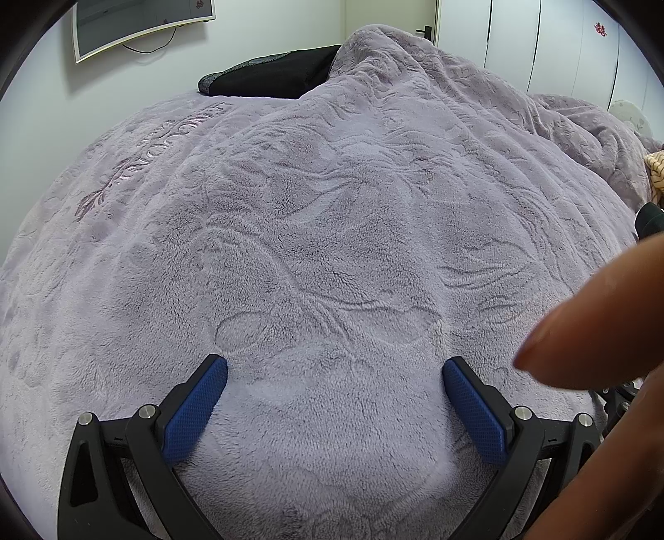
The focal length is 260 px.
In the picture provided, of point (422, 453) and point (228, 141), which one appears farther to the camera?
point (228, 141)

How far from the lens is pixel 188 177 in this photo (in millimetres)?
137

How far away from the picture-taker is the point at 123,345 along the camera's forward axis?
0.089 meters

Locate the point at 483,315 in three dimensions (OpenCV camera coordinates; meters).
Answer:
(0.073, 0.018, 0.108)

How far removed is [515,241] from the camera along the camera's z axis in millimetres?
124

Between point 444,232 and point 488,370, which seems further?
point 444,232

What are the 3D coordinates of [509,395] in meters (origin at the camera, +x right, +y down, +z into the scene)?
(0.078, 0.052, 0.085)

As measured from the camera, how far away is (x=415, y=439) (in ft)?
0.259

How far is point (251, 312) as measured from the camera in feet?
0.356

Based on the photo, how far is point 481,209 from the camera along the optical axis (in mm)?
136

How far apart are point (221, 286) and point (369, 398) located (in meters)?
0.081

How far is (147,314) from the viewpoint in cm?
9.9

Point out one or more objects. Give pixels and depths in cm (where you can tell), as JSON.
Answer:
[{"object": "purple blanket", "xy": [332, 248], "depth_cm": 12.5}, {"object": "wall screen", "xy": [141, 24]}]

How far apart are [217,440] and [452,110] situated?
392mm

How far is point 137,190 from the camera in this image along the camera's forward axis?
16.6cm

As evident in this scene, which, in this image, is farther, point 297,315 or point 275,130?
point 275,130

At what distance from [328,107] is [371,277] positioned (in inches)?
7.04

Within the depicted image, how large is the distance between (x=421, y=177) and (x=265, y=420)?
0.519 feet
